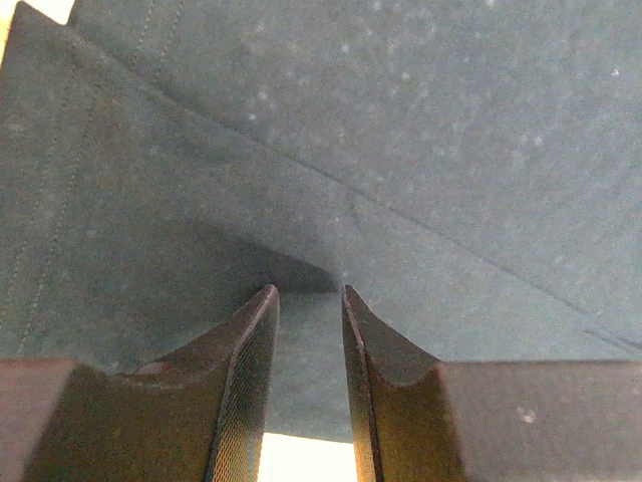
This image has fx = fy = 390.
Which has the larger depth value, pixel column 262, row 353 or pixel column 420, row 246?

pixel column 420, row 246

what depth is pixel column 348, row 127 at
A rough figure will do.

14 cm

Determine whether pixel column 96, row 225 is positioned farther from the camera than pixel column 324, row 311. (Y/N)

N

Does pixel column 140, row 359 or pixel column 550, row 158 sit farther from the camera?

pixel column 550, row 158

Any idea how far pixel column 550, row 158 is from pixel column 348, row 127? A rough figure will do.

10 cm

